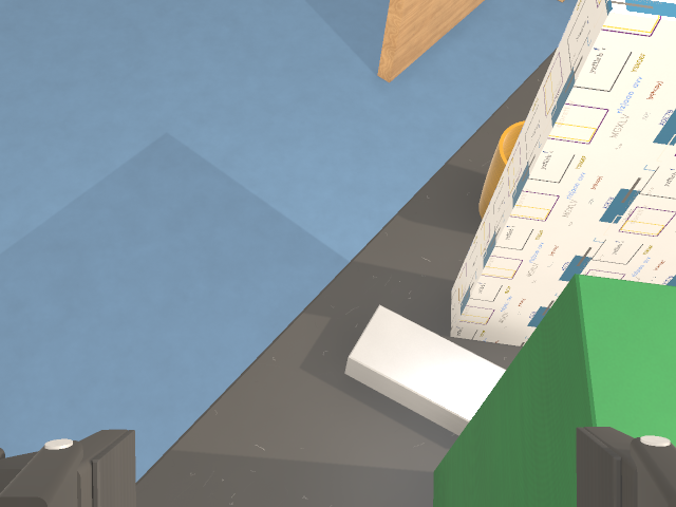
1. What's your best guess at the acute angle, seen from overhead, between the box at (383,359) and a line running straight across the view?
29°
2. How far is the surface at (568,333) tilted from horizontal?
90°
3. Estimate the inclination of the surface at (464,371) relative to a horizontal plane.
0°
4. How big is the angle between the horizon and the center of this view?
56°
